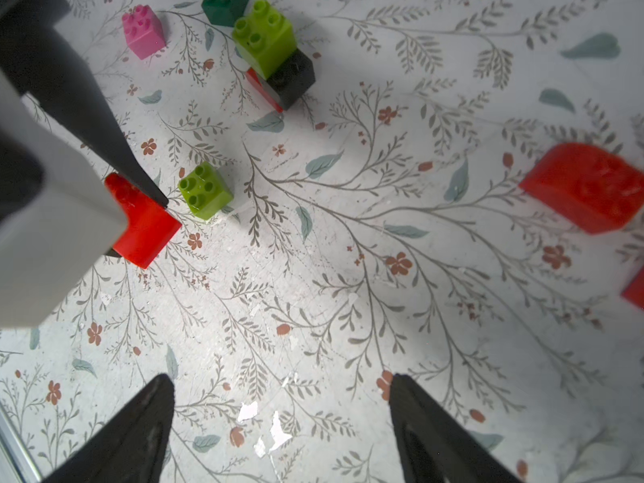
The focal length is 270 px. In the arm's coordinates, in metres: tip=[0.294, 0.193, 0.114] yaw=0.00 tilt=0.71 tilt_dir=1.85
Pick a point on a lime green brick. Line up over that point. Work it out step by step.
Lime green brick: pixel (204, 190)
Going straight down, the gripper lands at: (320, 345)
Offset right in the image ~ -0.085 m
Offset up in the image ~ 0.107 m
Image right, in the arm's axes = (cos(yaw), sin(yaw)) = (cos(0.00), sin(0.00)) = (1.000, 0.000)
Image up, in the arm's axes = (-sin(yaw), cos(yaw)) = (0.000, 1.000)
Move = offset right * image right + offset up * image up = -0.085 * (1.000, 0.000) + 0.107 * (0.000, 1.000) = (-0.085, 0.107) m
New position = tip + move = (0.294, 0.193) + (-0.085, 0.107) = (0.209, 0.300) m
Distance to move = sqrt((-0.085)**2 + 0.107**2) = 0.137 m
Lined up before moving (within 0.02 m)? 0.137 >= 0.02, so no
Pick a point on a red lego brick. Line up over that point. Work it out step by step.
Red lego brick: pixel (582, 180)
Going straight down, the gripper lands at: (320, 345)
Offset right in the image ~ 0.155 m
Offset up in the image ~ 0.094 m
Image right, in the arm's axes = (cos(yaw), sin(yaw)) = (cos(0.00), sin(0.00)) = (1.000, 0.000)
Image up, in the arm's axes = (-sin(yaw), cos(yaw)) = (0.000, 1.000)
Move = offset right * image right + offset up * image up = 0.155 * (1.000, 0.000) + 0.094 * (0.000, 1.000) = (0.155, 0.094) m
New position = tip + move = (0.294, 0.193) + (0.155, 0.094) = (0.449, 0.287) m
Distance to move = sqrt(0.155**2 + 0.094**2) = 0.181 m
Lined up before moving (within 0.02 m)? 0.181 >= 0.02, so no
